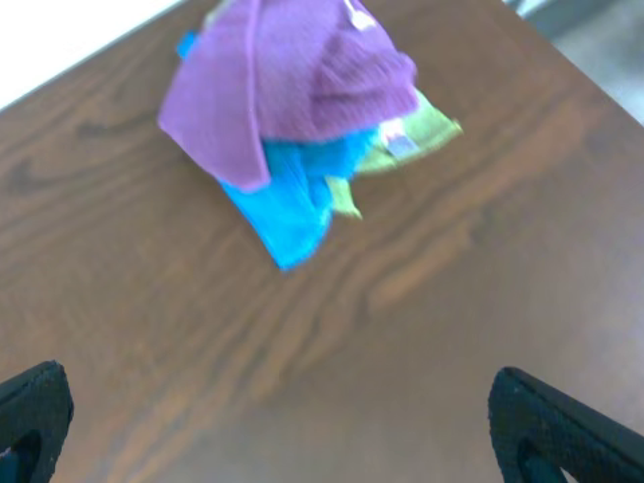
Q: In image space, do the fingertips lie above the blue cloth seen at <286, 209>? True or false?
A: False
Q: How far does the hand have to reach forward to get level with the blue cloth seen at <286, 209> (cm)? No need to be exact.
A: 23cm
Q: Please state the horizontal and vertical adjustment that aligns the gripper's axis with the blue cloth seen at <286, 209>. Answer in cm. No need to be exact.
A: Right 1cm and down 4cm
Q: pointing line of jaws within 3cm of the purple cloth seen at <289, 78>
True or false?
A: False
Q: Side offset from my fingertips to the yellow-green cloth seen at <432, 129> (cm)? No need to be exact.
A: Right 13cm
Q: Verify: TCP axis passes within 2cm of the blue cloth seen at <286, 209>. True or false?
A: False
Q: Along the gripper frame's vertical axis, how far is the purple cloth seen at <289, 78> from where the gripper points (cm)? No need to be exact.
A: Up 5cm
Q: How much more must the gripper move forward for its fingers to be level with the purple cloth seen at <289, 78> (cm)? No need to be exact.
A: 26cm
